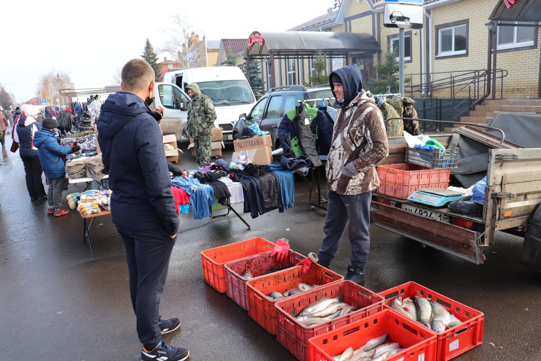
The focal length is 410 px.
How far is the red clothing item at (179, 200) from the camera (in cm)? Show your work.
Opposite edges: (172, 185), (178, 215)
Actual size: about 40.4 cm
Size in the image = sqrt((178 - 172)^2 + (215 - 185)^2) = 31 px
Distance = focal length * actual size / size in the image = 410 * 40.4 / 31 = 534.3 cm
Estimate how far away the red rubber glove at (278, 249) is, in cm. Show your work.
Opposite edges: (286, 239), (275, 260)
Actual size: about 26.1 cm
Size in the image = sqrt((286 - 275)^2 + (260 - 239)^2) = 24 px
Distance = focal length * actual size / size in the image = 410 * 26.1 / 24 = 445.9 cm
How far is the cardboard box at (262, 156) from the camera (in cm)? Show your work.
Opposite edges: (253, 160), (272, 160)
Actual size: about 30.2 cm
Size in the image = 272 - 253 = 19 px
Distance = focal length * actual size / size in the image = 410 * 30.2 / 19 = 651.7 cm
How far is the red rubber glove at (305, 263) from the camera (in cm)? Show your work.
Opposite edges: (301, 272), (318, 257)
Actual size: about 21.7 cm
Size in the image = sqrt((318 - 301)^2 + (272 - 257)^2) = 23 px
Distance = focal length * actual size / size in the image = 410 * 21.7 / 23 = 386.8 cm
